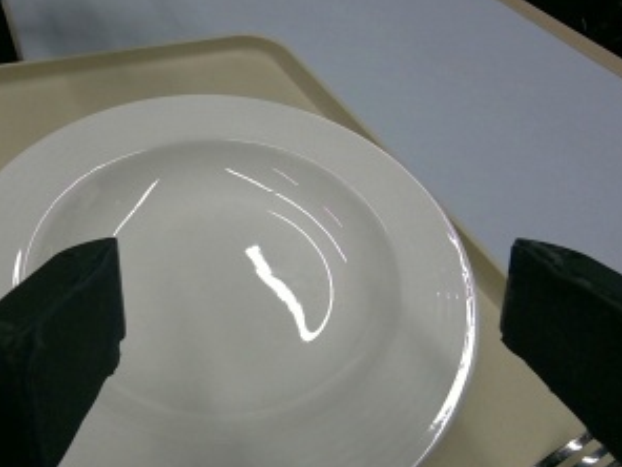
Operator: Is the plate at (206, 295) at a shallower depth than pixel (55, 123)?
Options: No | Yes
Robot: Yes
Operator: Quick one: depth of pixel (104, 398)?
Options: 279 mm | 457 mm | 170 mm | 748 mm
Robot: 170 mm
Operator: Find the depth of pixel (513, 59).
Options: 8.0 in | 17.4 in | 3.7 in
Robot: 17.4 in
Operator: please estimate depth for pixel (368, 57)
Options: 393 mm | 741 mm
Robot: 393 mm
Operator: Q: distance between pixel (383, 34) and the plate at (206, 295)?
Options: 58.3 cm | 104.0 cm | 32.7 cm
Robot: 32.7 cm
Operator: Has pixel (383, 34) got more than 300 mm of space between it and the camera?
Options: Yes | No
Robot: Yes
